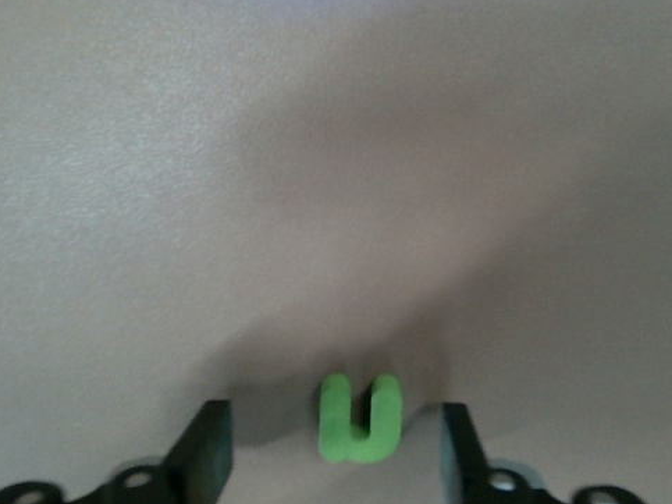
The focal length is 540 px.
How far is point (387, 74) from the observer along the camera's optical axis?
0.139 m

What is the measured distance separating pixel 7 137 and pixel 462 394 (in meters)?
0.145

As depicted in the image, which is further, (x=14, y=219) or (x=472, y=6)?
(x=14, y=219)

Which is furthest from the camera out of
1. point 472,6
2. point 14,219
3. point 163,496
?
point 14,219

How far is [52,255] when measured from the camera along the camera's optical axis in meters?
0.156

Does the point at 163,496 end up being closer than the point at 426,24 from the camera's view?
Yes

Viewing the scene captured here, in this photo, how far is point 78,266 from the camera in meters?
0.156

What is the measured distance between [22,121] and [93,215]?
0.030 m

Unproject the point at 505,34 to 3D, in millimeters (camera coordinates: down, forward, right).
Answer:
(-56, 134, 44)

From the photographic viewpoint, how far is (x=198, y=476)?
13.1 centimetres

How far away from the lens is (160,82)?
5.62 inches

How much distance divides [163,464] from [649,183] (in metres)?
0.142

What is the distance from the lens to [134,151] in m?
0.147

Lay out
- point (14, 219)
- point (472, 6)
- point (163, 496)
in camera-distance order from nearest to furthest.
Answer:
point (163, 496) → point (472, 6) → point (14, 219)

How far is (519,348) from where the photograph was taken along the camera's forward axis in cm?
15.4

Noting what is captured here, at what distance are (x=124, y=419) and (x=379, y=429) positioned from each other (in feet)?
0.251

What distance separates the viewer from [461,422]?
13.9 cm

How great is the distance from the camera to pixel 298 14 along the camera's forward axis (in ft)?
0.448

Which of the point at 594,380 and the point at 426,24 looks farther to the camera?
the point at 594,380

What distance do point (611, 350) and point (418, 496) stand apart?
0.242 ft

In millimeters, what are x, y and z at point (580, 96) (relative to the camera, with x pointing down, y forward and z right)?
(-41, 137, 65)

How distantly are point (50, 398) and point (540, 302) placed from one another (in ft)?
0.480

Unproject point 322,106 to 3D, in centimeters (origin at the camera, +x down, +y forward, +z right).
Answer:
(-3.8, 14.2, -0.4)
